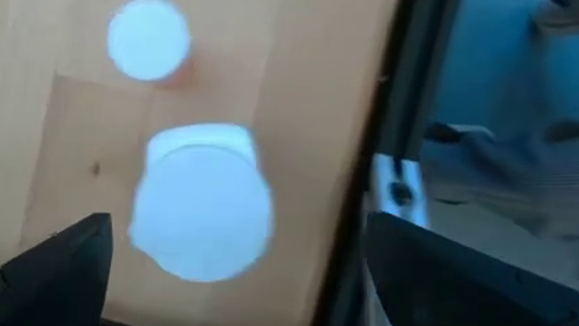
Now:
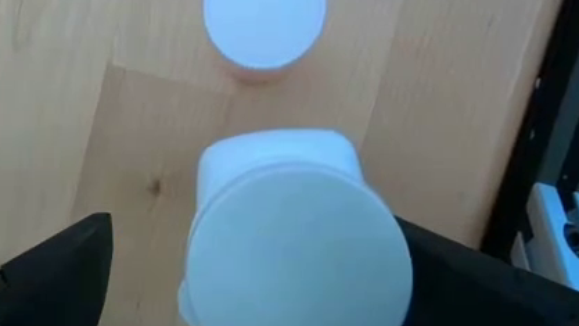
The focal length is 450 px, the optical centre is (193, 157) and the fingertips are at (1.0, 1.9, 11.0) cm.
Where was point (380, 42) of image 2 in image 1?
[261, 49]
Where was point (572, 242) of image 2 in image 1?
[396, 195]
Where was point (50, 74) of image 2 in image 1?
[9, 84]
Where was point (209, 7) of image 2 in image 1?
[113, 40]
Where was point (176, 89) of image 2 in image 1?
[108, 92]
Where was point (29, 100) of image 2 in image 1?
out of view
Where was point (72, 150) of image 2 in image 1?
[30, 144]
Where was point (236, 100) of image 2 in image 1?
[153, 99]
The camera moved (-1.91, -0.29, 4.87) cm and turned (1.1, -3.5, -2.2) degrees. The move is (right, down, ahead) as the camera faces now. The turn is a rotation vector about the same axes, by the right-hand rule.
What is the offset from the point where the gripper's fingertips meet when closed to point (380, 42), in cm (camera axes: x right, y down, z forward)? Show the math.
Match in image 1: (261, 49)
Lens distortion: small
With the camera's turn undone = (261, 49) rotated by (-1.1, 3.5, 2.2) degrees = (293, 60)
Shift in x = 293 - 380 = -87 px
Pixels from centre = 293 - 193 = 100 px
Depth = (focal length · move right - pixels from centre · move ahead) / shift = (450 · (-1.91) - 100 · 4.87) / (-87) = (-859.5 - 487) / (-87) = -1346.5 / (-87) = 15.5 cm
Right of the camera = (x - centre x) · depth / focal length = (380 - 193) · 15.5 / 450 = 6.4 cm
Down from the camera = (y - centre y) · depth / focal length = (42 - 157) · 15.5 / 450 = -4.0 cm
Offset = (right, down, depth) - fingertips = (6.4, -4.0, 15.5) - (1.0, 1.9, 11.0) = (5.4, -5.9, 4.5) cm
Between the fingers? no
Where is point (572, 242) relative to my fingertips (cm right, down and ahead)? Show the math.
Match in image 1: (396, 195)
Lens distortion: small
With the camera's turn undone = (396, 195) rotated by (-1.1, 3.5, 2.2) degrees = (429, 214)
Shift in x = 429 - 572 = -143 px
Pixels from centre = 429 - 193 = 236 px
Depth = (focal length · move right - pixels from centre · move ahead) / shift = (450 · (-1.91) - 236 · 4.87) / (-143) = (-859.5 - 1149.32) / (-143) = -2008.82 / (-143) = 14.0 cm
Right of the camera ≈ 12.0 cm
Down from the camera ≈ 2.7 cm
Offset = (right, down, depth) - fingertips = (12.0, 2.7, 14.0) - (1.0, 1.9, 11.0) = (11.0, 0.8, 3.0) cm
Between the fingers? no
